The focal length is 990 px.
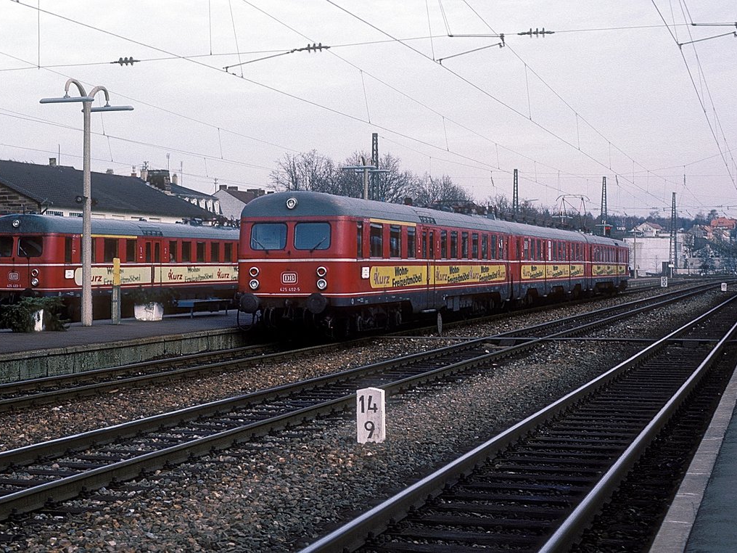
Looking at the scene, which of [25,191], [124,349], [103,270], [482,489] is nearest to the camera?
[482,489]

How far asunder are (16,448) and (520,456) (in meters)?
4.96

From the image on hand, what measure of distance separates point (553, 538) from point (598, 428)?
5.22 metres

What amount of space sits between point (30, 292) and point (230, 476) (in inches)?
728

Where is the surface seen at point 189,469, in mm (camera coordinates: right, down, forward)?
(-1591, 1714, 8799)

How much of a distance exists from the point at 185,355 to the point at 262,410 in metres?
6.00

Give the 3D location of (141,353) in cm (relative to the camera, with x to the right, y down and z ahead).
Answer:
(-426, 144, 1856)

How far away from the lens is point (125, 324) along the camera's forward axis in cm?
2358

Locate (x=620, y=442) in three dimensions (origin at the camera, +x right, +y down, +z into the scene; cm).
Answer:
(255, 168, 1013)

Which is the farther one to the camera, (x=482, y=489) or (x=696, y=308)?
(x=696, y=308)

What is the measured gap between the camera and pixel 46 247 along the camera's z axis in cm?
2543

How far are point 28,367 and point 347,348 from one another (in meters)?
6.57

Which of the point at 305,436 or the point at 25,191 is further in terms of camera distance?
the point at 25,191

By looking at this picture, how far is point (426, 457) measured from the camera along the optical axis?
9470 millimetres

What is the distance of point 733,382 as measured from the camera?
13.9 metres

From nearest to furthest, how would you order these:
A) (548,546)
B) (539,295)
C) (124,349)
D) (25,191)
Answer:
(548,546), (124,349), (539,295), (25,191)

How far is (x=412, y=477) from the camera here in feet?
28.0

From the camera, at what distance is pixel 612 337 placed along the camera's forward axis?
76.6ft

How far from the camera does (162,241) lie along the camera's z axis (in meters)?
29.4

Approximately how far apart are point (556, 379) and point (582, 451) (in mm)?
6002

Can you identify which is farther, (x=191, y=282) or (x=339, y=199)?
(x=191, y=282)

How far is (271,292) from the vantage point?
1991cm

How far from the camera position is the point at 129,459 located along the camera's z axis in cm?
882
